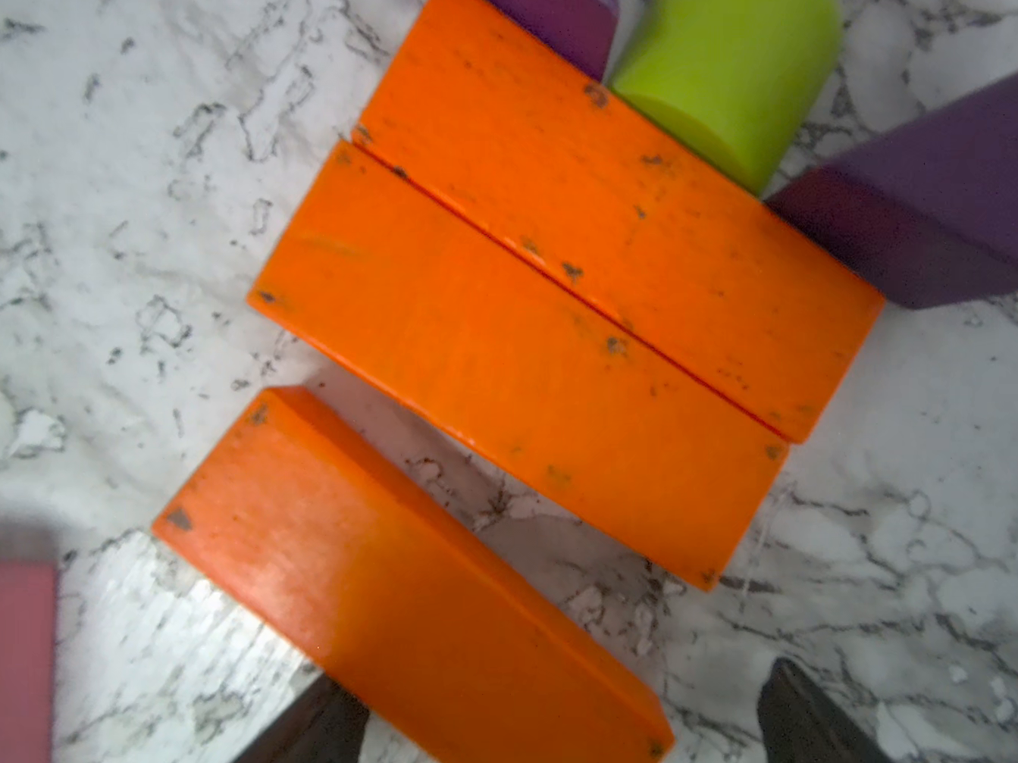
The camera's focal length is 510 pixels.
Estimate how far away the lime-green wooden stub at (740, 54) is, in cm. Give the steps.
Physical size ~ 3.3 cm
Opposite edges: (652, 5), (817, 98)
Apparent size = sqrt((817 - 652)**2 + (98 - 5)**2) = 189 px
Distance from the camera = focal length * physical size / apparent size = 510 * 3.3 / 189 = 8.9 cm
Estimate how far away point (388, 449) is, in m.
0.096
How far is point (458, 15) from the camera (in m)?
0.080
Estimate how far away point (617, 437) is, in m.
0.085
